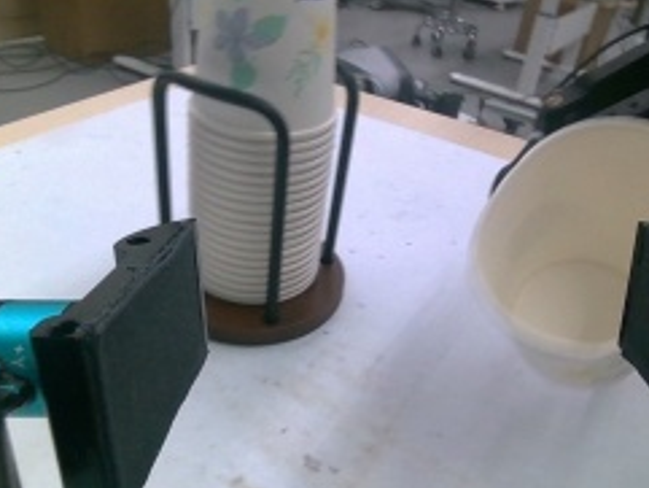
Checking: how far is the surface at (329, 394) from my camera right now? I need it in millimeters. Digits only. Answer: 282
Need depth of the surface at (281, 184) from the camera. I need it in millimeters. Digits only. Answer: 261
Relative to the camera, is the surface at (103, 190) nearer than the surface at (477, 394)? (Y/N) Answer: N.
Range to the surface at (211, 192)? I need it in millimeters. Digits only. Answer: 287
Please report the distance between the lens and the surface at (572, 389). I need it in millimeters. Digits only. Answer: 300
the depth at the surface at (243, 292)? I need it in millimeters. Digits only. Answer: 311
